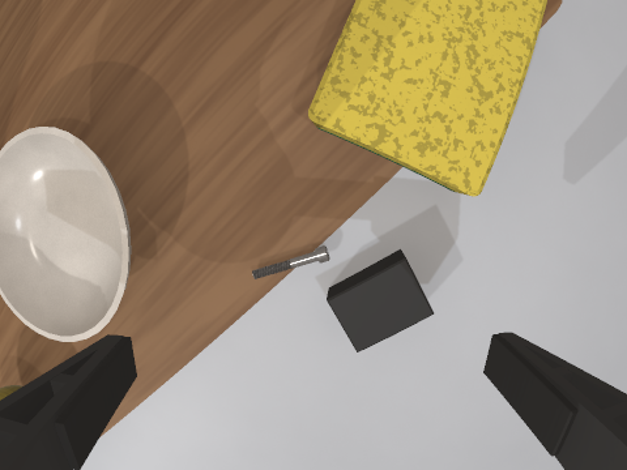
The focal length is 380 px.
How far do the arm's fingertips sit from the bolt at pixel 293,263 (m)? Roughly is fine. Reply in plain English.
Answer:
The gap between the jaw tips and the bolt at pixel 293,263 is about 0.06 metres.
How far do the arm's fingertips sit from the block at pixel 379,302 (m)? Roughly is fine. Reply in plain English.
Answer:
The gap between the jaw tips and the block at pixel 379,302 is about 0.05 metres.
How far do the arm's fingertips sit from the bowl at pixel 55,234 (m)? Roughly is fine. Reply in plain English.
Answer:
The gap between the jaw tips and the bowl is about 0.15 metres.
